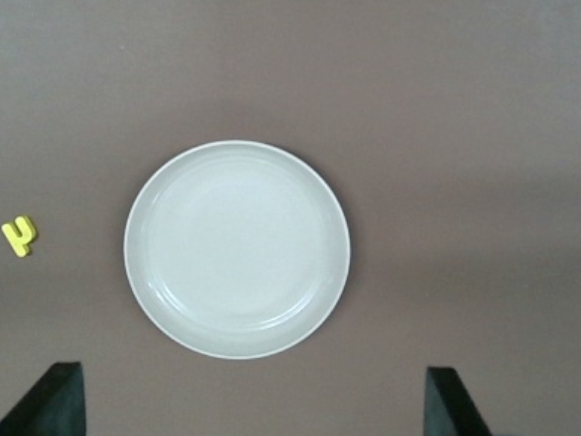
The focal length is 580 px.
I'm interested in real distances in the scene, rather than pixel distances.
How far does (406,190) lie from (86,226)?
295 mm

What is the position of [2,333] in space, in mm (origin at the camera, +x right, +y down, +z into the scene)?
(-274, 108, 565)

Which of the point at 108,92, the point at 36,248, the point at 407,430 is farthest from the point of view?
the point at 407,430

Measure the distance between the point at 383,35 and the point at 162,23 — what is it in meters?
0.193

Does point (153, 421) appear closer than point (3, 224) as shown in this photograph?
No

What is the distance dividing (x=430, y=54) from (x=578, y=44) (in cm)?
13.1

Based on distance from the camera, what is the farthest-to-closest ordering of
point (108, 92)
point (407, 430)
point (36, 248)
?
point (407, 430)
point (36, 248)
point (108, 92)

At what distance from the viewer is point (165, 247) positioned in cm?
53.4

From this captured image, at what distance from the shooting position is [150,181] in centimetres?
49.9

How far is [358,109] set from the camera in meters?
0.510

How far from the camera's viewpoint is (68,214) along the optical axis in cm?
53.6

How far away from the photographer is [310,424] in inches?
22.87

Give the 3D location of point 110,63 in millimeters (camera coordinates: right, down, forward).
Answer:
(-159, -136, 504)

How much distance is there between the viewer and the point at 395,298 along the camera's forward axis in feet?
1.804

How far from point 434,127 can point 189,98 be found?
0.719 ft

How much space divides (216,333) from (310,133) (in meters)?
0.203

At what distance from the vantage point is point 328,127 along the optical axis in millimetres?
514

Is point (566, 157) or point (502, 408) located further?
point (502, 408)

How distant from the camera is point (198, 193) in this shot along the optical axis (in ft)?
1.718

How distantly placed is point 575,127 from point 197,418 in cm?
44.7

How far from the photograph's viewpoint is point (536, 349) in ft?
1.834

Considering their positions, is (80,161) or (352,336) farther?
(352,336)

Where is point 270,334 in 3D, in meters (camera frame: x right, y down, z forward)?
(-0.018, 0.106, 0.546)
